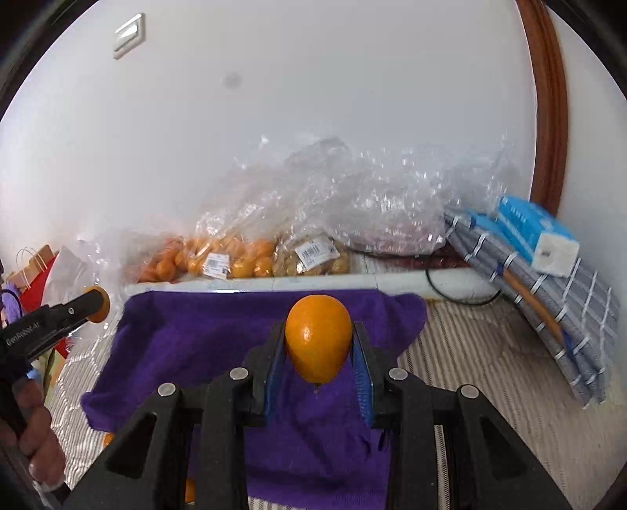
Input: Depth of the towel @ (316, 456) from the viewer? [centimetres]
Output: Its depth is about 14.9 centimetres.
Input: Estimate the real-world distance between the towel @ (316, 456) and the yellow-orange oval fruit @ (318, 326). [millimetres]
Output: The distance is about 134 millimetres.
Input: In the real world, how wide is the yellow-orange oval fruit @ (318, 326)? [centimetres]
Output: Best guess: 2.9 centimetres.
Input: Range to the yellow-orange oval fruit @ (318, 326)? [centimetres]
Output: About 10.1 centimetres from the camera.
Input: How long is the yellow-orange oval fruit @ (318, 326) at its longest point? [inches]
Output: It's 1.7 inches long.
